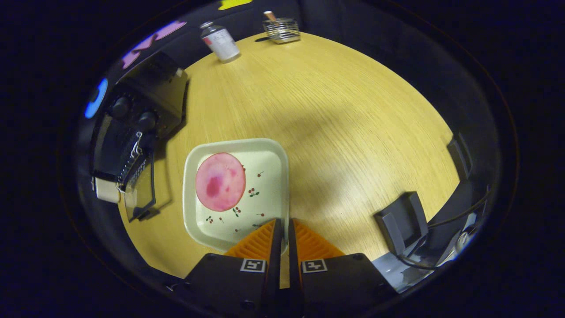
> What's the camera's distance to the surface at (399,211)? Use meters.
0.113 meters.
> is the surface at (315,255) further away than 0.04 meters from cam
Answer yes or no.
Yes
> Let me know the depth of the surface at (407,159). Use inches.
The camera is 5.5 inches from the surface at (407,159).
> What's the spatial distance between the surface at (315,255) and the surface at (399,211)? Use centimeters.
Straight line: 10.8 centimeters.
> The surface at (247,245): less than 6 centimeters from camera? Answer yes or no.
No
